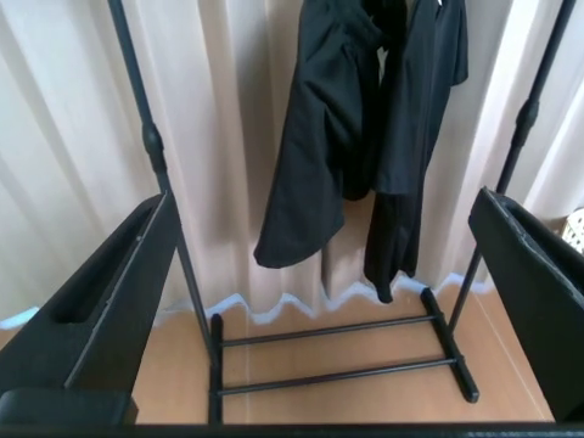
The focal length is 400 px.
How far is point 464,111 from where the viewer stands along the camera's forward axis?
1.005 m

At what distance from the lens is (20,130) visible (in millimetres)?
893

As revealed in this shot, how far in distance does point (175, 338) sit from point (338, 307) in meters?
0.600

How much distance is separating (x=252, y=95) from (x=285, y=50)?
0.119 metres

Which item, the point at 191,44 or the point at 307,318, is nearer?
the point at 191,44

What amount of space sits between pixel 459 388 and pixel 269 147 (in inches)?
36.18

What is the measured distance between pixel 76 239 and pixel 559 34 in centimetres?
124.0

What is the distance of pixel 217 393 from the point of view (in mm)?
1220

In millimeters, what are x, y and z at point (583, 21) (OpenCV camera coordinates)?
(654, -444, 867)

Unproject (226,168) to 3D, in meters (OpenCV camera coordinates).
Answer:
(-0.169, -0.131, 1.030)

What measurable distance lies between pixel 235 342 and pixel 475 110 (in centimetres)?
103.3

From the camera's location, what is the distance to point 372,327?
138.9cm

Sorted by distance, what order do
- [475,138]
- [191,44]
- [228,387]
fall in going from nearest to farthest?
[191,44] → [475,138] → [228,387]

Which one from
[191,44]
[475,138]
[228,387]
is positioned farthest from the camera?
[228,387]

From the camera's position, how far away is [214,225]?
3.782 feet

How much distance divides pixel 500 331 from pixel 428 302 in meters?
0.250

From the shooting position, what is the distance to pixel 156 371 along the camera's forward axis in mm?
1313

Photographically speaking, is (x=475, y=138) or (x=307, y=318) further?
(x=307, y=318)

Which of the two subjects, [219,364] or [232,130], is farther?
[219,364]

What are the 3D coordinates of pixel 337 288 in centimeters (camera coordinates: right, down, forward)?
(16.7, 25.5, 144.0)

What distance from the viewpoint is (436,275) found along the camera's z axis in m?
1.421

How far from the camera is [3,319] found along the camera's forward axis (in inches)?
54.00

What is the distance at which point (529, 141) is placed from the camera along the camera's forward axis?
1.080 m
